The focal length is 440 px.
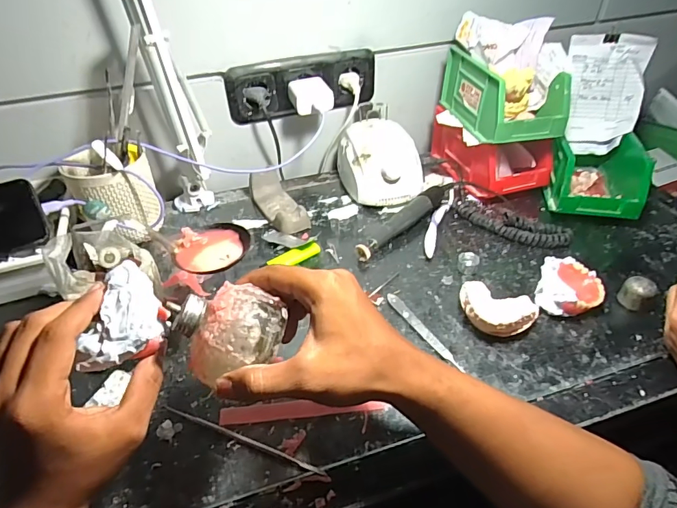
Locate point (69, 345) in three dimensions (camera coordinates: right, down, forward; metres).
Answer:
(-0.168, 0.057, 0.275)

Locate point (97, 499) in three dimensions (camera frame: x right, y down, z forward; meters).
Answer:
(-0.186, 0.190, 0.342)

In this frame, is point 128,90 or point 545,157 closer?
point 128,90

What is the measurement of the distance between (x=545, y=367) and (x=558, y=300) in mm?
74

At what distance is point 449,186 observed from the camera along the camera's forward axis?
63.0 cm

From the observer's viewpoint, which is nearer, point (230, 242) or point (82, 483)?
point (82, 483)

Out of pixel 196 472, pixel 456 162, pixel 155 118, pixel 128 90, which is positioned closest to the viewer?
pixel 196 472

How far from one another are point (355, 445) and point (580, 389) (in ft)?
0.70

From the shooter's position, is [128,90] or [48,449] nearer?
[48,449]

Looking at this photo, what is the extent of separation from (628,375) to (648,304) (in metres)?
0.10

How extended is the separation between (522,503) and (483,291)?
0.21m

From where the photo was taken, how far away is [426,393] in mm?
301

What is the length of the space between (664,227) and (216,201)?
1.997ft

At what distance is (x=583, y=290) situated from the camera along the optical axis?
1.557 feet

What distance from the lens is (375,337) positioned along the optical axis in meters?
0.30

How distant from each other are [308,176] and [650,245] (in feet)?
1.56

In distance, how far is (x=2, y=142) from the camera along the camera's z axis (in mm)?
560

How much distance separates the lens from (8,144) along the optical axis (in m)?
0.56

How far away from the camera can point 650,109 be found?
0.85m

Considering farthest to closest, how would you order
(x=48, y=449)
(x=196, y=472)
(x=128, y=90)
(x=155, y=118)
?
(x=155, y=118)
(x=128, y=90)
(x=196, y=472)
(x=48, y=449)

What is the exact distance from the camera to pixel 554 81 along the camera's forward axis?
557mm

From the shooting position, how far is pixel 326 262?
1.802ft

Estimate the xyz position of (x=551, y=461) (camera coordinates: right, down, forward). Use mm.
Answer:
(142, 139, 294)
